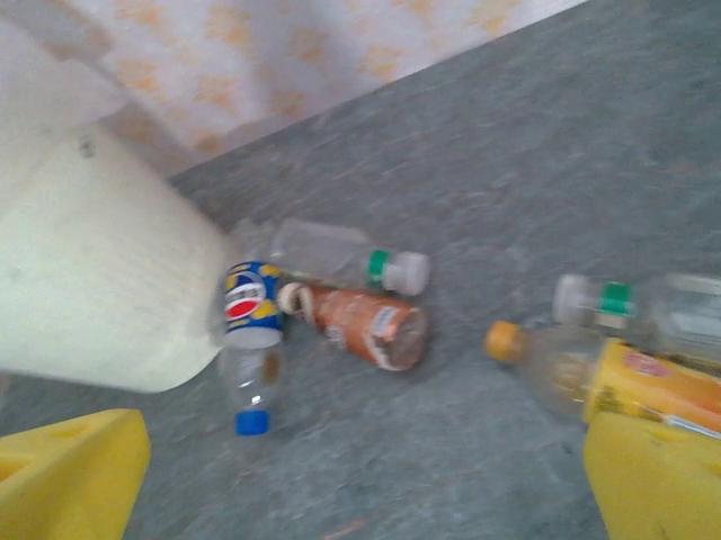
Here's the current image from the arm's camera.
<question>If the Pepsi bottle near (252,326) were mistakenly moved to exactly where the orange-labelled bottle near (631,388) is, would it shift to the left or right?</question>
<answer>right</answer>
<question>Panning a tight window horizontally from the brown bottle near (366,326) toward the Pepsi bottle near (252,326): is that a pan to the right or left?</question>
<answer>left</answer>
<question>If a sheet were pulled sideways across the picture so it covered the brown bottle near (366,326) before the orange-labelled bottle near (631,388), which side would it come from, left or right?</question>
<answer>left</answer>
<question>If an ultrasonic sensor beside the lens pinged both, which echo would return last: the Pepsi bottle near (252,326) or the orange-labelled bottle near (631,388)?</question>
<answer>the Pepsi bottle</answer>
